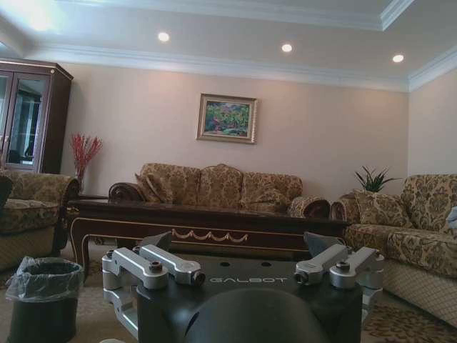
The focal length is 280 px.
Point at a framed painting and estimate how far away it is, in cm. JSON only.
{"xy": [227, 118], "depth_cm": 376.0}
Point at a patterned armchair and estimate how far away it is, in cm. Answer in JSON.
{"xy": [419, 251], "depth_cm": 153.9}
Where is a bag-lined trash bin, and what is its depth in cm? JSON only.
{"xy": [45, 285], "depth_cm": 98.8}
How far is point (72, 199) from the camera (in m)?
2.37
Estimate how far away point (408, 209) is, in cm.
247.4
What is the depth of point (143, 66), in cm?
379.7
